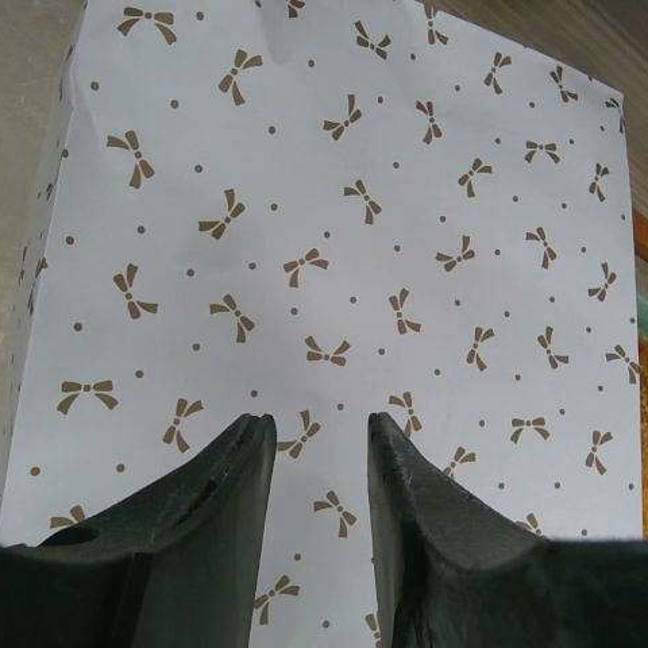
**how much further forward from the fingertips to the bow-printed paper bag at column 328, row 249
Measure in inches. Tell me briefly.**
Close to 3.5 inches.

